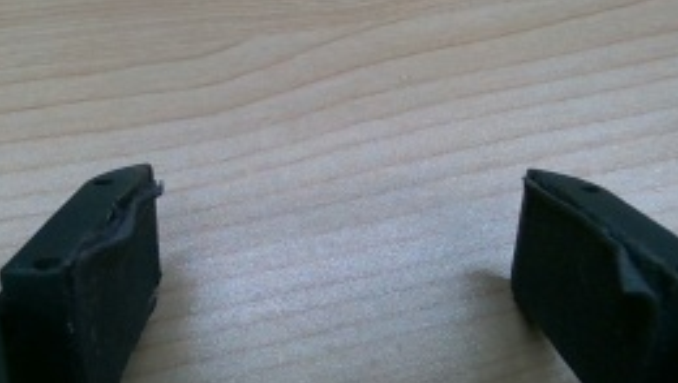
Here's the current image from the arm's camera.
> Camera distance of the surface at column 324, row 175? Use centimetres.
11.8 centimetres
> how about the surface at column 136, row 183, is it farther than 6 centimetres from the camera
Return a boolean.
true
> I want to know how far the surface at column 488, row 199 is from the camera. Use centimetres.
11.7 centimetres
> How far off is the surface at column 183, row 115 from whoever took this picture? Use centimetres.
12.3 centimetres
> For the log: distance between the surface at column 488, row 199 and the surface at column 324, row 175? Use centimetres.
3.3 centimetres
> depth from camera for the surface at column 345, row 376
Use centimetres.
9.5 centimetres
